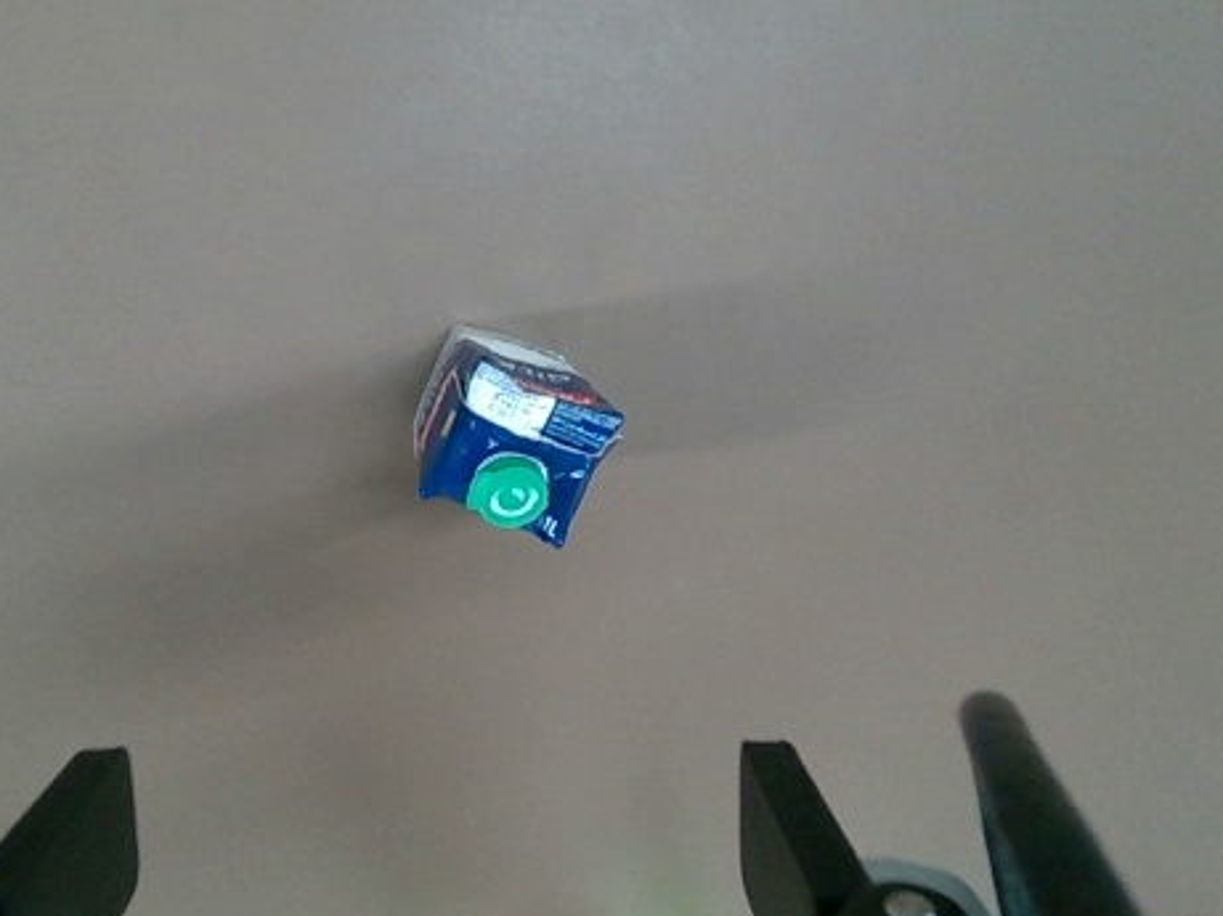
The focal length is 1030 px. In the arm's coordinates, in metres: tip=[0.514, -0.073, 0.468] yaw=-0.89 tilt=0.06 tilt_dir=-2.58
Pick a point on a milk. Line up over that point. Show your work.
Milk: at (515, 442)
Going straight down, the gripper lands at: (477, 414)
Gap right in the picture: about 0.016 m
Gap up in the picture: about -0.012 m
Picture right, in the arm's axes = (cos(yaw), sin(yaw)) = (cos(-0.89), sin(-0.89)) = (0.629, -0.777)
Picture up, in the arm's axes = (-sin(yaw), cos(yaw)) = (0.777, 0.629)
Move = gap right * picture right + gap up * picture up = 0.016 * (0.629, -0.777) + (-0.012) * (0.777, 0.629) = (0.001, -0.020) m
Target = tip + move = (0.514, -0.073) + (0.001, -0.020) = (0.515, -0.093) m
Distance to move = sqrt(0.001^2 + (-0.020)^2) = 0.02002 m
Lined up already (within 0.02 m)? 0.02002 >= 0.02, so no
